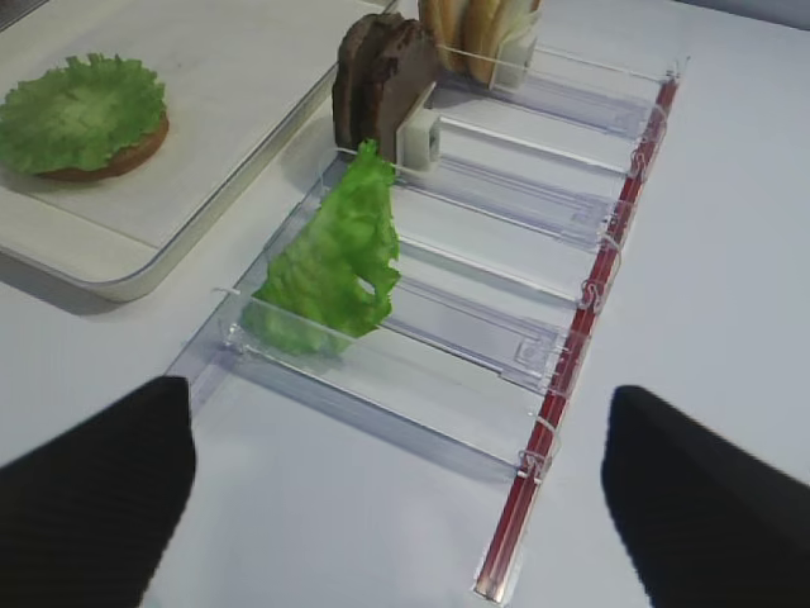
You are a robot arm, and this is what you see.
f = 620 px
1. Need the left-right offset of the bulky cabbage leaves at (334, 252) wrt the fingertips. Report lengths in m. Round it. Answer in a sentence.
Measured sideways from the fingers, the position of the bulky cabbage leaves at (334, 252) is 0.03 meters to the left.
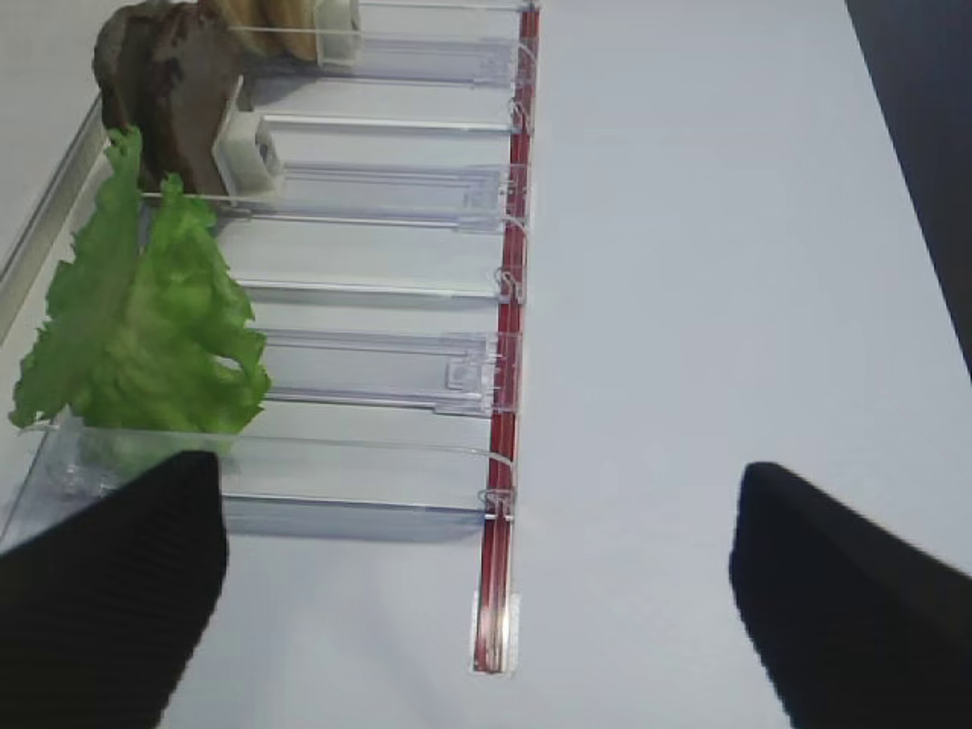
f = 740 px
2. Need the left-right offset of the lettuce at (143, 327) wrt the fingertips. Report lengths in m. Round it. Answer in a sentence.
Measured sideways from the fingers, the position of the lettuce at (143, 327) is 0.12 meters to the left.
